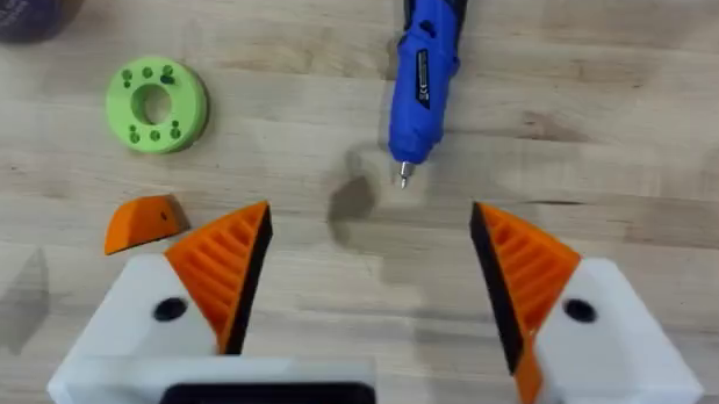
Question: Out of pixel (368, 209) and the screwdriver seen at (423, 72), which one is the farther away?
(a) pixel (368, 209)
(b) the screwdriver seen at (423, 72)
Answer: a

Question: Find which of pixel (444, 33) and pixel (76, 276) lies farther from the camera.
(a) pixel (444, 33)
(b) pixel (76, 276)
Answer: b

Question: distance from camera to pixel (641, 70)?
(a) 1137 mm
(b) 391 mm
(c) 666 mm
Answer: b

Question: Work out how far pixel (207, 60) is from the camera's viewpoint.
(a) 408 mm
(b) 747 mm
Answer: a

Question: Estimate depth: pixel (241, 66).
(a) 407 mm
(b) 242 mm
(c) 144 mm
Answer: a

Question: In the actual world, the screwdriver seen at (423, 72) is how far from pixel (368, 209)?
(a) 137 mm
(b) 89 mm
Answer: a

